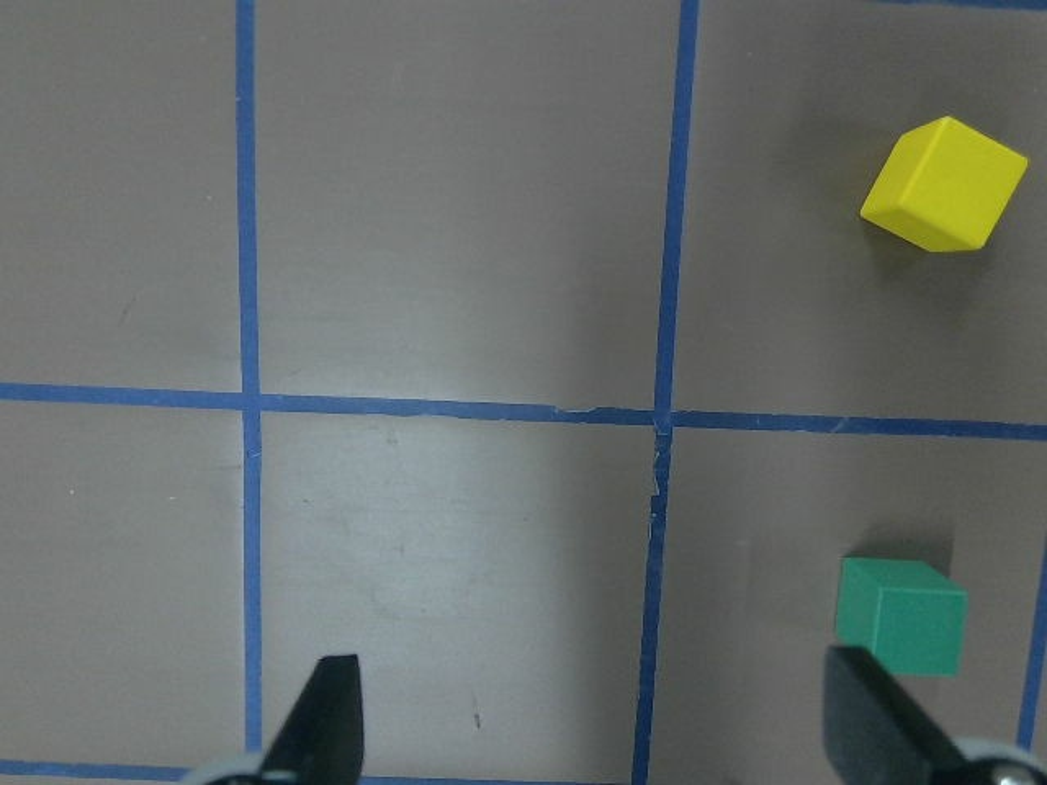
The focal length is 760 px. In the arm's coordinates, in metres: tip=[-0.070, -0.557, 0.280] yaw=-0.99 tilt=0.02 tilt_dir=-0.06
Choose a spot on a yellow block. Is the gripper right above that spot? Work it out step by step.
Yellow block: pixel (943, 188)
Spot straight below the gripper: (546, 446)
Offset right in the picture: about 0.200 m
Offset up in the picture: about 0.135 m
Picture right, in the arm's axes = (cos(yaw), sin(yaw)) = (cos(-0.99), sin(-0.99)) = (0.549, -0.836)
Picture up, in the arm's axes = (-sin(yaw), cos(yaw)) = (0.836, 0.549)
Move = offset right * picture right + offset up * picture up = 0.200 * (0.549, -0.836) + 0.135 * (0.836, 0.549) = (0.223, -0.093) m
New position = tip + move = (-0.070, -0.557) + (0.223, -0.093) = (0.153, -0.650) m
Distance to move = sqrt(0.223^2 + (-0.093)^2) = 0.242 m
Lined up (within 0.02 m)? 0.242 >= 0.02, so no
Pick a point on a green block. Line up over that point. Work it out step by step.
Green block: pixel (900, 609)
Spot straight below the gripper: (546, 446)
Offset right in the picture: about 0.188 m
Offset up in the picture: about -0.087 m
Picture right, in the arm's axes = (cos(yaw), sin(yaw)) = (cos(-0.99), sin(-0.99)) = (0.549, -0.836)
Picture up, in the arm's axes = (-sin(yaw), cos(yaw)) = (0.836, 0.549)
Move = offset right * picture right + offset up * picture up = 0.188 * (0.549, -0.836) + (-0.087) * (0.836, 0.549) = (0.030, -0.205) m
New position = tip + move = (-0.070, -0.557) + (0.030, -0.205) = (-0.040, -0.762) m
Distance to move = sqrt(0.030^2 + (-0.205)^2) = 0.207 m
Lined up to begin with (within 0.02 m)? 0.207 >= 0.02, so no
